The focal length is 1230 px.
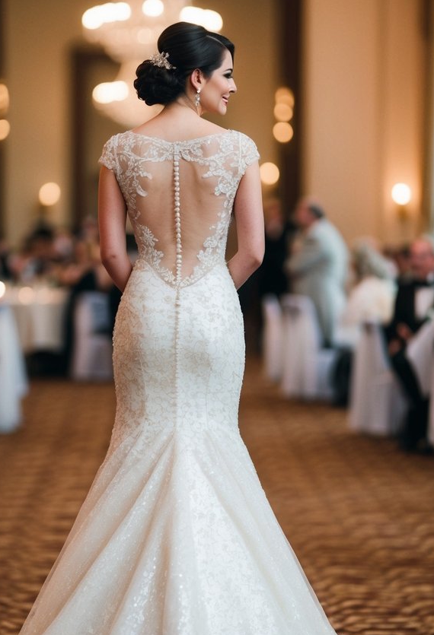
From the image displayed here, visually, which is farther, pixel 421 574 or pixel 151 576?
pixel 421 574

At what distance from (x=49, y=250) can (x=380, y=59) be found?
4.46 metres

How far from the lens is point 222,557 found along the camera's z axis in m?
3.01

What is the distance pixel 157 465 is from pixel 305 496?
10.7 ft

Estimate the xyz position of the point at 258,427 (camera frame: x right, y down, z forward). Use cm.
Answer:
(30, 79, 882)

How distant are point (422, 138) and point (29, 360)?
490 centimetres

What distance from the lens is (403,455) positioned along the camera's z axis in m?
7.67

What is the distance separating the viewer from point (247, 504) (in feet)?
10.3

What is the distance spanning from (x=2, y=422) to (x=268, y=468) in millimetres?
2424

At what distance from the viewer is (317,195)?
45.5 ft

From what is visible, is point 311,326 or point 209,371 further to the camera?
point 311,326

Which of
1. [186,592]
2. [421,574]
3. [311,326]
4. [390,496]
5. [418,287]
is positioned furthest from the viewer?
[311,326]

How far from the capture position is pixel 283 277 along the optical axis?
14518 mm

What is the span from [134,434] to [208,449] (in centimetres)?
20

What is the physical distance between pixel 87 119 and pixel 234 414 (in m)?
16.6

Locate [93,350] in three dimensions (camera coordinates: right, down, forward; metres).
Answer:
(-1.26, 0.33, 12.46)

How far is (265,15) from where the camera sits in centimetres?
1955

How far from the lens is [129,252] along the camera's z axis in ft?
41.4

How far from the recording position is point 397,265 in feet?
33.3

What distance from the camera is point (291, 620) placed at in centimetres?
302

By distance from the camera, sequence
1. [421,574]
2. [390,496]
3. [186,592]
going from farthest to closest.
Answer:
[390,496] > [421,574] > [186,592]

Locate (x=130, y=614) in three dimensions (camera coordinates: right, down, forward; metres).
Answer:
(-0.21, 0.71, 2.92)

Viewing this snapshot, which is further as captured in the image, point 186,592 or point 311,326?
point 311,326
